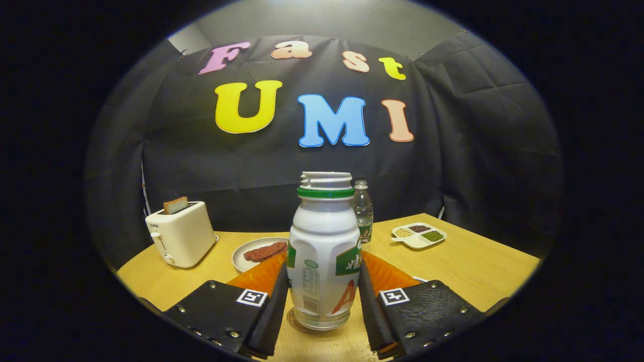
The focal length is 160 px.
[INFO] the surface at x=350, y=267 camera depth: 0.10 meters.
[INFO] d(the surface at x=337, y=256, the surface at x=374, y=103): 0.90 meters.
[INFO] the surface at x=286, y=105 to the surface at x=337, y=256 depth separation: 0.54 meters.
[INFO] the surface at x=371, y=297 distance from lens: 0.07 meters.
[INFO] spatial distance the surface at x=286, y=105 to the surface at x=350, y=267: 0.75 meters.
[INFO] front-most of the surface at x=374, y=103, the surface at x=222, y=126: The surface at x=222, y=126.
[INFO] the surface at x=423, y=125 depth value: 0.84 meters.
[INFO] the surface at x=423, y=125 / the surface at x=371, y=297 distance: 1.09 meters.
